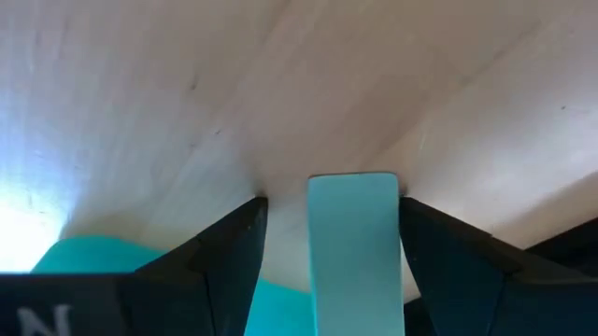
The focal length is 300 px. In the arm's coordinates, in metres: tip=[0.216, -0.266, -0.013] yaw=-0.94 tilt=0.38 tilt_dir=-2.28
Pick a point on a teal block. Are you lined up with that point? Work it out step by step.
Teal block: at (351, 199)
Where the gripper would land: (325, 219)
Error right in the image ≈ 0.008 m
Error up in the image ≈ 0.013 m
Image right, in the arm's axes = (cos(yaw), sin(yaw)) = (cos(-0.94), sin(-0.94)) = (0.590, -0.808)
Image up, in the arm's axes = (-sin(yaw), cos(yaw)) = (0.808, 0.590)
Move = error right × image right + error up × image up = 0.008 × (0.590, -0.808) + 0.013 × (0.808, 0.590) = (0.015, 0.001) m
Target = tip + move = (0.216, -0.266) + (0.015, 0.001) = (0.231, -0.265) m
Length of the move = √(0.015² + 0.001²) = 0.015 m
Lined up (within 0.02 m)? 0.015 < 0.02, so yes
